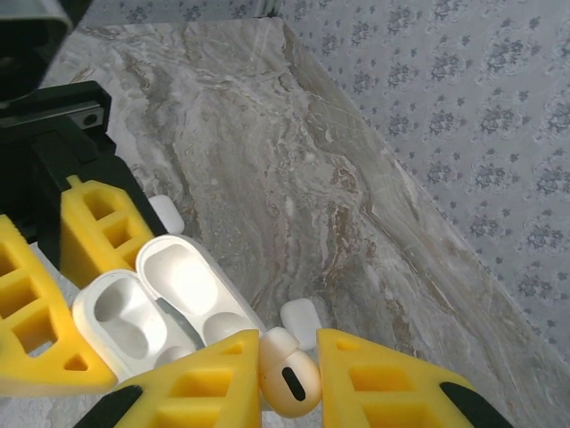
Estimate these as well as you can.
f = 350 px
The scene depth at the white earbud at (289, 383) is 8.3 cm.
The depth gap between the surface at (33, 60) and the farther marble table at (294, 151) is 49.0 cm.
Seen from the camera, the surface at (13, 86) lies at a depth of 9.4 cm.
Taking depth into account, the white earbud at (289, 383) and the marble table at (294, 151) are 51.4 cm apart.
